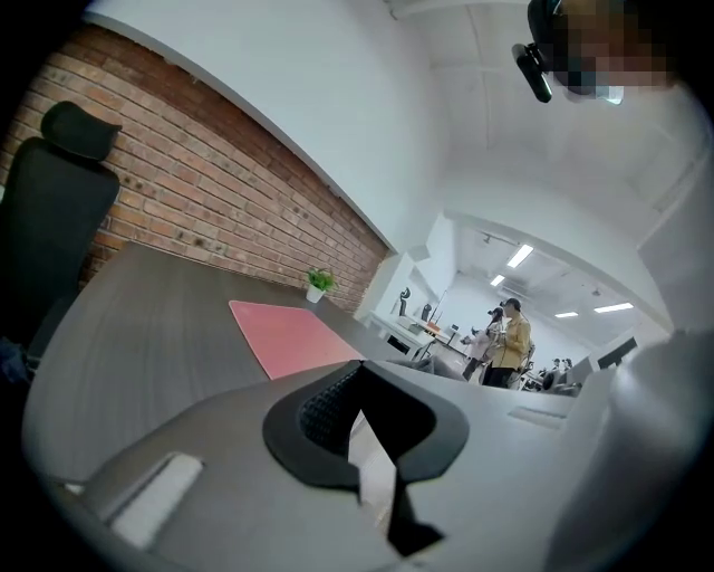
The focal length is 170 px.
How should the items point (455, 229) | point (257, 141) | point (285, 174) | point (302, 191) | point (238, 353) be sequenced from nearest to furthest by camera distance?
point (238, 353), point (257, 141), point (285, 174), point (302, 191), point (455, 229)

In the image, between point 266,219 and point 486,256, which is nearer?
point 266,219

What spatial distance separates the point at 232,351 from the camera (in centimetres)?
31.5

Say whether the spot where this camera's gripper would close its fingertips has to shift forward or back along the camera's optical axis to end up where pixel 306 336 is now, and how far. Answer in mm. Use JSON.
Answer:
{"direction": "forward", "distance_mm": 457}

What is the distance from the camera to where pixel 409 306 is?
331.2 centimetres

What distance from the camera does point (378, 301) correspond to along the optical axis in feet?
5.691

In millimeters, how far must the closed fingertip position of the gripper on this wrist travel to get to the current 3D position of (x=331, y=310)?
954

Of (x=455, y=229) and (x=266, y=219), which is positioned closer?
(x=266, y=219)

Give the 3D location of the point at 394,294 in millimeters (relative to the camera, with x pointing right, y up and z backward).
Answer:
(406, -155, -1917)

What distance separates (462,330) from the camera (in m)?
5.073

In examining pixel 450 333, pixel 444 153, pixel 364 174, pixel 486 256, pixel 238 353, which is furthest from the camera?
pixel 450 333

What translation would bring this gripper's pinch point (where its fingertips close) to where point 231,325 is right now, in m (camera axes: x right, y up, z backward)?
(-0.360, -0.070, -0.281)

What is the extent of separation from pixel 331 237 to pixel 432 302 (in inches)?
172.41

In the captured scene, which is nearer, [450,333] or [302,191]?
[302,191]

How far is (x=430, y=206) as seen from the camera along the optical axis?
5.548 ft

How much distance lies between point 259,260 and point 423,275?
2.343 m

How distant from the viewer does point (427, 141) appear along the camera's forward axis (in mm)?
1294

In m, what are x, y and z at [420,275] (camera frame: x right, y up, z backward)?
(0.953, 0.088, -2.552)

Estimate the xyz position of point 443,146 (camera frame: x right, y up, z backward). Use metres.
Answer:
(1.002, 1.599, -1.567)

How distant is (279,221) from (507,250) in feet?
14.265

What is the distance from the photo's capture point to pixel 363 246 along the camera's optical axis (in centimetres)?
146.0

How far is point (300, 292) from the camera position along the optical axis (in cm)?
104.3

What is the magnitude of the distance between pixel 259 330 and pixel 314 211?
0.766 meters

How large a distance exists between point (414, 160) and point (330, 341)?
1569mm

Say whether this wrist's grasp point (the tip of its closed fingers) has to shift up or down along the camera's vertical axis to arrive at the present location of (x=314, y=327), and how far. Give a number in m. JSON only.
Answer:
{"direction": "down", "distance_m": 0.141}

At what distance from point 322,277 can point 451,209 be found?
152.1 cm

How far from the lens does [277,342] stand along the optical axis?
0.447 metres
